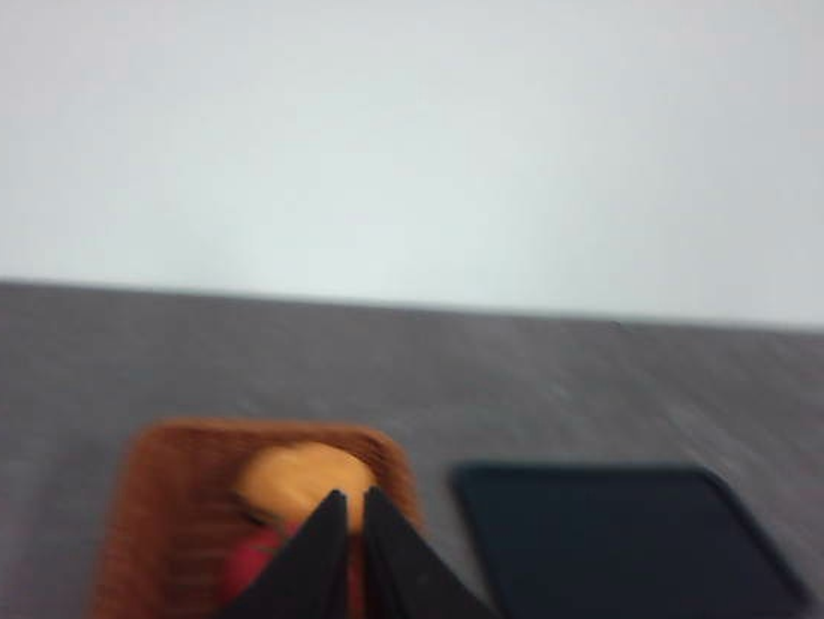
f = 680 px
The basket at <152, 549>: offset from the fingertips, in the hand frame?
A: left 13.3 centimeters; up 20.7 centimeters; forward 26.2 centimeters
B: right 13.3 centimeters; up 20.7 centimeters; forward 26.2 centimeters
C: left 13.3 centimeters; down 20.7 centimeters; forward 26.2 centimeters
D: right 13.3 centimeters; down 20.7 centimeters; forward 26.2 centimeters
C: left 13.3 centimeters; down 20.7 centimeters; forward 26.2 centimeters
